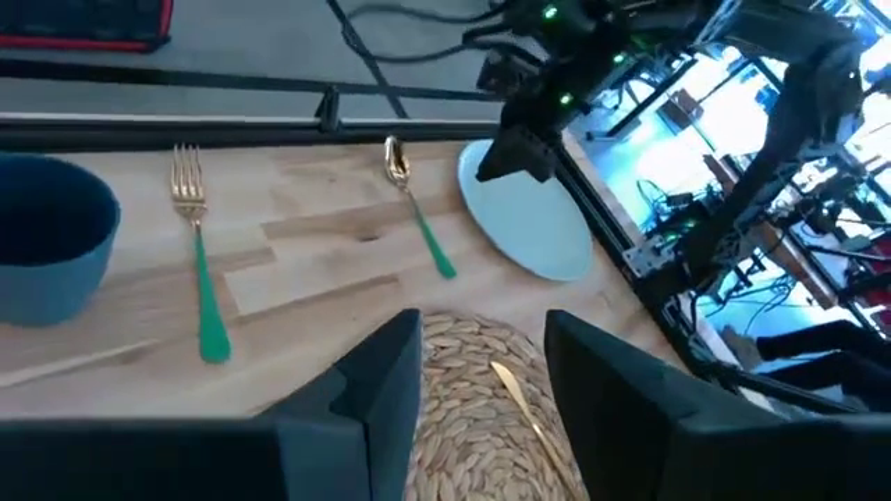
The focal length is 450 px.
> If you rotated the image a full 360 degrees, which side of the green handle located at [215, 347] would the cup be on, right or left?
left
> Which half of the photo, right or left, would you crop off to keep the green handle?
right
